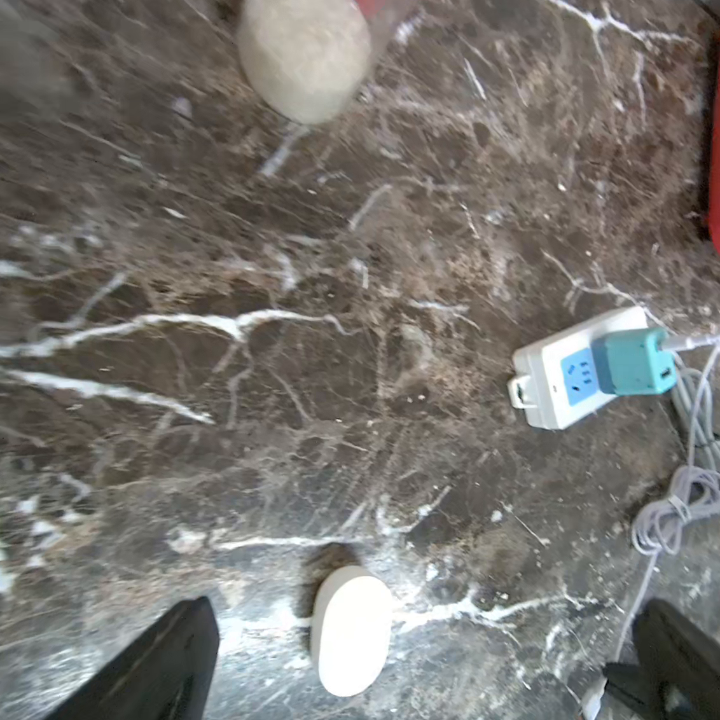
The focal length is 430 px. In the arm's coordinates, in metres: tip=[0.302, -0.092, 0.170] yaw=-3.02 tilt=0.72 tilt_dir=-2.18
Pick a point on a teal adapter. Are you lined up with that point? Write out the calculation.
Teal adapter: pixel (631, 364)
Spot straight below the gripper: (273, 492)
Error right in the image ≈ 0.228 m
Error up in the image ≈ 0.070 m
Image right, in the arm's axes = (cos(yaw), sin(yaw)) = (cos(-3.02), sin(-3.02)) = (-0.993, -0.121)
Image up, in the arm's axes = (-sin(yaw), cos(yaw)) = (0.121, -0.993)
Move = error right × image right + error up × image up = 0.228 × (-0.993, -0.121) + 0.070 × (0.121, -0.993) = (-0.218, -0.097) m
Target = tip + move = (0.302, -0.092) + (-0.218, -0.097) = (0.084, -0.189) m
Distance to move = √((-0.218)² + (-0.097)²) = 0.239 m
Lined up (within 0.02 m)? 0.239 ≥ 0.02, so no
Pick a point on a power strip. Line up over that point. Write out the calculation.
Power strip: pixel (575, 370)
Spot straight below the gripper: (273, 492)
Error right in the image ≈ 0.209 m
Error up in the image ≈ 0.067 m
Image right, in the arm's axes = (cos(yaw), sin(yaw)) = (cos(-3.02), sin(-3.02)) = (-0.993, -0.121)
Image up, in the arm's axes = (-sin(yaw), cos(yaw)) = (0.121, -0.993)
Move = error right × image right + error up × image up = 0.209 × (-0.993, -0.121) + 0.067 × (0.121, -0.993) = (-0.199, -0.092) m
Target = tip + move = (0.302, -0.092) + (-0.199, -0.092) = (0.103, -0.184) m
Distance to move = √((-0.199)² + (-0.092)²) = 0.219 m
Lined up to begin with (within 0.02 m)? 0.219 ≥ 0.02, so no
